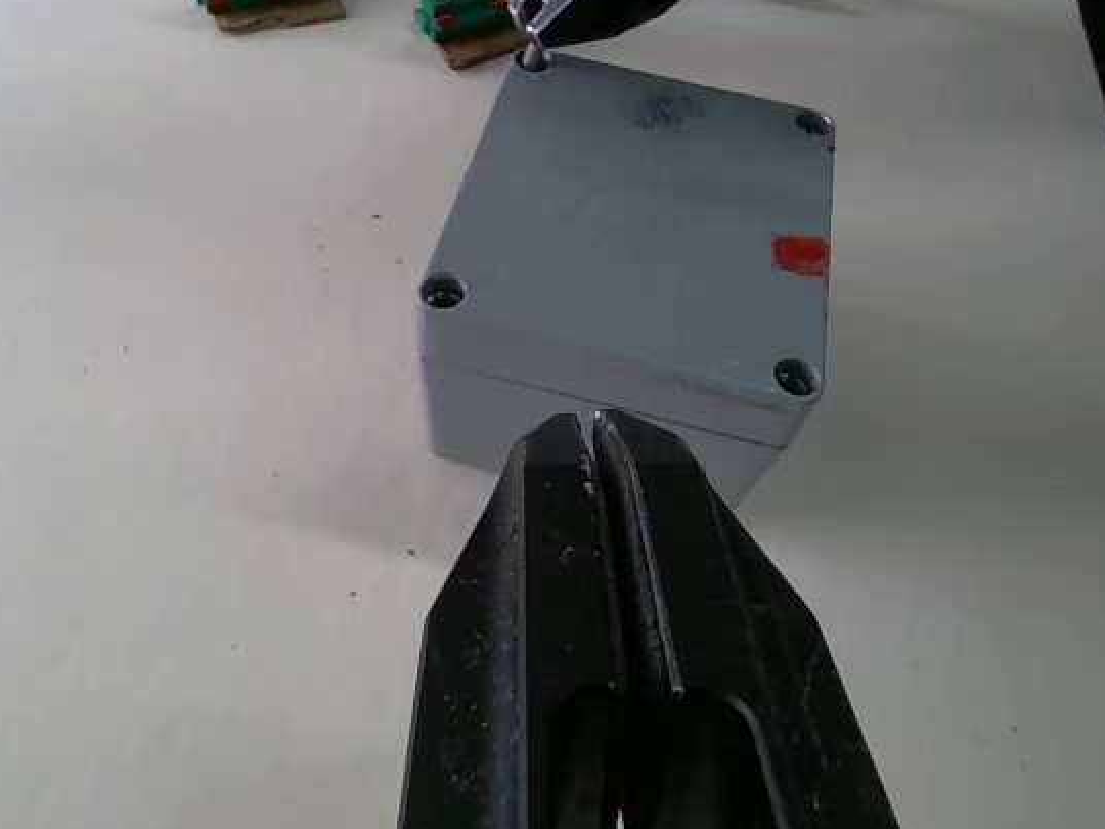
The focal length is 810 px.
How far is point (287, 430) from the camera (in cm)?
18.7
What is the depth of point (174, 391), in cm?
19.1
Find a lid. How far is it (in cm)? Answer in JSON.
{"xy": [645, 234], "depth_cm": 15.1}
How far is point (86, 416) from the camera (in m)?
0.186
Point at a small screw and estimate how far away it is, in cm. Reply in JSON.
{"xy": [531, 60], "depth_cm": 17.3}
